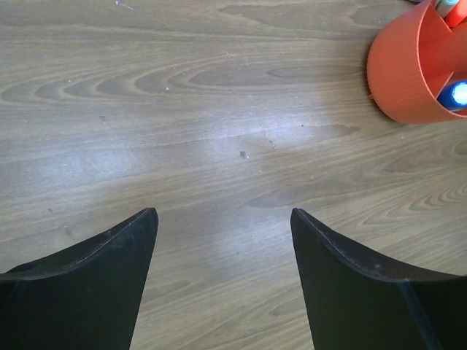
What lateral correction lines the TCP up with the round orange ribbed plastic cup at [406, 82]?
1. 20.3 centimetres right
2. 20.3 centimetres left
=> 1.
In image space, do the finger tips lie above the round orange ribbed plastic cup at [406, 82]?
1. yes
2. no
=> 2.
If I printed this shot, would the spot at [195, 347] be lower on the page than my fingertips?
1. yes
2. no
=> 1.
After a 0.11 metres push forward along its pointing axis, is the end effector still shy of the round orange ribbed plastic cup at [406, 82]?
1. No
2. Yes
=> 2.
